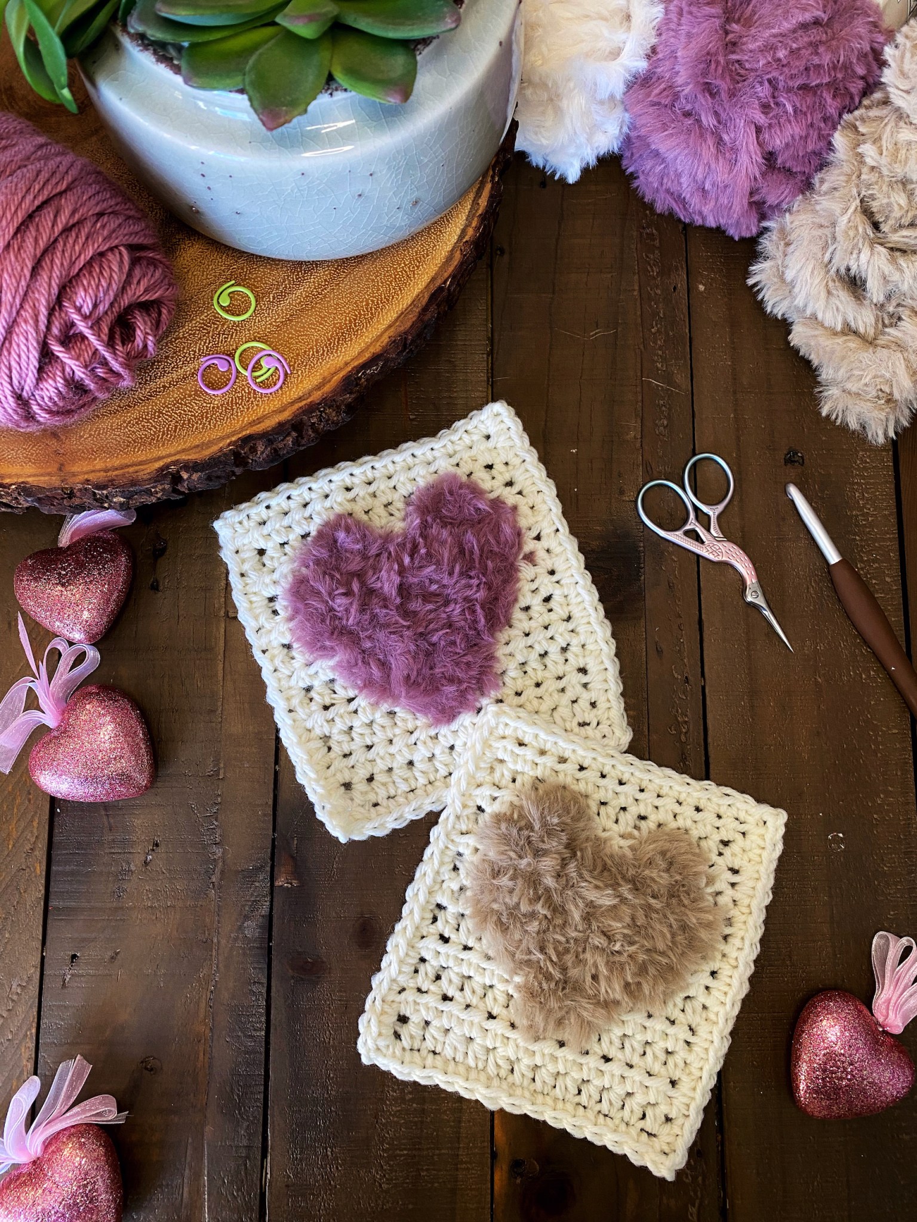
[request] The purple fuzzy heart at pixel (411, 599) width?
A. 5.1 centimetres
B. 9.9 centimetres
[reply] B
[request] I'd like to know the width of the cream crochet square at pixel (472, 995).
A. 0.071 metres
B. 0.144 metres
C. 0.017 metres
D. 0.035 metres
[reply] B
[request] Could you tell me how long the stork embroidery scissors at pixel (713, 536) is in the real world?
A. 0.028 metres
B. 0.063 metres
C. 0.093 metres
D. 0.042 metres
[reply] C
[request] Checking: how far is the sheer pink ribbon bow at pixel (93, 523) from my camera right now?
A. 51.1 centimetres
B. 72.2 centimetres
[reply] A
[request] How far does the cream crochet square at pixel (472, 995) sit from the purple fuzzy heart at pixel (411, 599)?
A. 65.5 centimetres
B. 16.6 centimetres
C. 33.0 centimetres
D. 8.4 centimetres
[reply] B
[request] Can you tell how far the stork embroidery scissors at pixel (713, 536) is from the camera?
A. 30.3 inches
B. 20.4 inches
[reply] B
